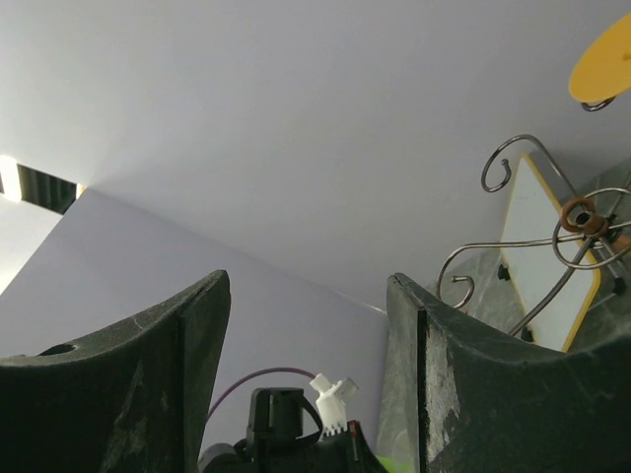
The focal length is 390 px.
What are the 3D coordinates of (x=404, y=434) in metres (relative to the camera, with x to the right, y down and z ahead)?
(0.175, 0.429, 0.823)

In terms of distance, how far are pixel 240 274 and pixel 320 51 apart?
60.9cm

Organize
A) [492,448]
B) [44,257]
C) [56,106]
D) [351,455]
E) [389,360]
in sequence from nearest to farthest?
[492,448]
[351,455]
[56,106]
[44,257]
[389,360]

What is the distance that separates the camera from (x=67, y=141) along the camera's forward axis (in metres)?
0.838

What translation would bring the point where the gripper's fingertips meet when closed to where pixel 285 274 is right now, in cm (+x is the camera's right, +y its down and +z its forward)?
(-10.0, 9.5, 92.1)

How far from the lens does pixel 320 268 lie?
1.034 metres

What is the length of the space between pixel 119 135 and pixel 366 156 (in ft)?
1.674

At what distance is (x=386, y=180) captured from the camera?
0.760 metres

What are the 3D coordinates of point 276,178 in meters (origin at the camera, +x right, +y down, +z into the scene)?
(-0.097, -0.115, 0.811)

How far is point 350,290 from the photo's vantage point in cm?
109.1

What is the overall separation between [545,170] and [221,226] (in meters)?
0.717

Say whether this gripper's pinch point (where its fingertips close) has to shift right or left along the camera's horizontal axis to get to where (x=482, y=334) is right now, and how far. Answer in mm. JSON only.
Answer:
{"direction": "right", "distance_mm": 38}

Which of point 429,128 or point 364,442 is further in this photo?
point 429,128

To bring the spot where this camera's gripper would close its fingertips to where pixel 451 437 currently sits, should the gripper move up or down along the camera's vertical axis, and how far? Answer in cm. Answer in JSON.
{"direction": "down", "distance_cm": 2.4}

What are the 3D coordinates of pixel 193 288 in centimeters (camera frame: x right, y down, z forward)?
(-4.2, 1.8, 12.5)

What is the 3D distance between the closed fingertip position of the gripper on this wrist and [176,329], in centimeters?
6.2

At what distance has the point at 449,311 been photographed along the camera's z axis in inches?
3.94

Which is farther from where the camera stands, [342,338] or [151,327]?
[342,338]

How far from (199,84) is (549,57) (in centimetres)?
54.6

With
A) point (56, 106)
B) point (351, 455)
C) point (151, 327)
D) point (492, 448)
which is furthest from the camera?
point (56, 106)

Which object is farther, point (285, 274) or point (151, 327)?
point (285, 274)

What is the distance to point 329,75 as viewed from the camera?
0.614 meters

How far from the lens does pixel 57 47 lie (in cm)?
66.4

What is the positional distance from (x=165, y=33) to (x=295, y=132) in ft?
0.855

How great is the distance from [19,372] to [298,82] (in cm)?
64.3

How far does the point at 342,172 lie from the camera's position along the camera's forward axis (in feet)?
2.511

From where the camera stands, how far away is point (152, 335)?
86 millimetres
